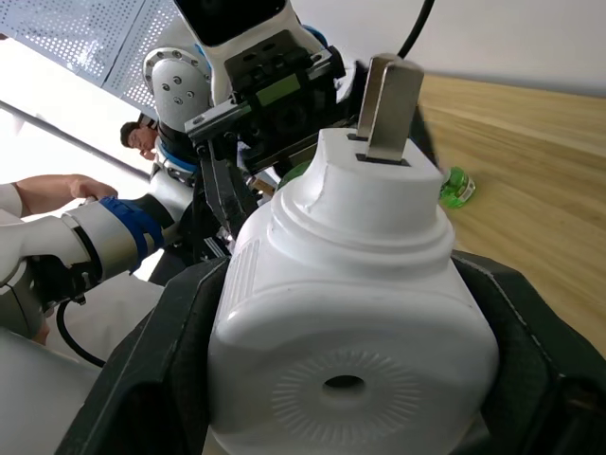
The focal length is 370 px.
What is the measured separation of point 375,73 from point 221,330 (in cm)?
5.6

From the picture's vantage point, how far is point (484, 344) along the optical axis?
0.07 meters

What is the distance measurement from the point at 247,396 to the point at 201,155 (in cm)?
13.1

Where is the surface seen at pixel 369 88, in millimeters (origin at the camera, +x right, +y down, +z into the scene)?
(13, -27, 73)

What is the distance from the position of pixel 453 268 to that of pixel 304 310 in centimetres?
3.3

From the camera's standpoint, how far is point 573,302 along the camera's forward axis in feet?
1.05

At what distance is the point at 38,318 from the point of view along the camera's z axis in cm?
26.8

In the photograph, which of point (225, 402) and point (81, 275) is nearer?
point (225, 402)

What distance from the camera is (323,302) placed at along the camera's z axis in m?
0.06

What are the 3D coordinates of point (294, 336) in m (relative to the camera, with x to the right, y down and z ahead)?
(-0.001, 0.019, 0.065)

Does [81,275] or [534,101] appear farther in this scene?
[534,101]

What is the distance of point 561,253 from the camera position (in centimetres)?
34.7

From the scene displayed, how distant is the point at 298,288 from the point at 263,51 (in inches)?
4.98

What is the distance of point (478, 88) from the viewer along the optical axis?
1.757 feet

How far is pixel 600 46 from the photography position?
15.63 inches

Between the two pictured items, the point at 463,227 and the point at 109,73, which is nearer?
the point at 463,227

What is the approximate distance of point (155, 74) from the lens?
258mm

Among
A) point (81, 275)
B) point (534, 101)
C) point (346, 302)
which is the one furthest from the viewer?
point (534, 101)

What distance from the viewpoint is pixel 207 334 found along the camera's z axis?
0.244ft

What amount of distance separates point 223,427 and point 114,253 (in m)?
0.26

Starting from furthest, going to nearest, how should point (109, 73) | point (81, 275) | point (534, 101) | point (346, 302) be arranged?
point (109, 73) → point (534, 101) → point (81, 275) → point (346, 302)

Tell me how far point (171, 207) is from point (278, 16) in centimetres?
22.7

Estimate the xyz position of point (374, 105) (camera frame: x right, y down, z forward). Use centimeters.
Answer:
(1.4, -2.4, 7.3)
